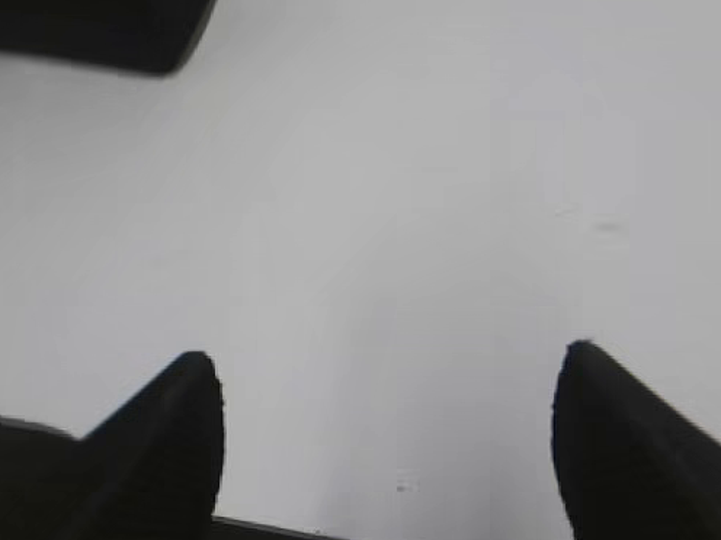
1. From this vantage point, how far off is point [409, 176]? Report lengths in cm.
Roughly 41.5 centimeters from the viewpoint.
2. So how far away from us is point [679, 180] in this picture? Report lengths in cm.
Maybe 41.7 centimeters.
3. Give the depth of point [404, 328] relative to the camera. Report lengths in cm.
Point [404, 328] sits about 36.9 centimeters away.
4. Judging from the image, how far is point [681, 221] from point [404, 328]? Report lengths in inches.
Approximately 6.9 inches.
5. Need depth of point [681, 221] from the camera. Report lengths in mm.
About 404 millimeters from the camera.
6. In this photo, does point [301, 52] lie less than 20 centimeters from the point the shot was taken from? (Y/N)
N
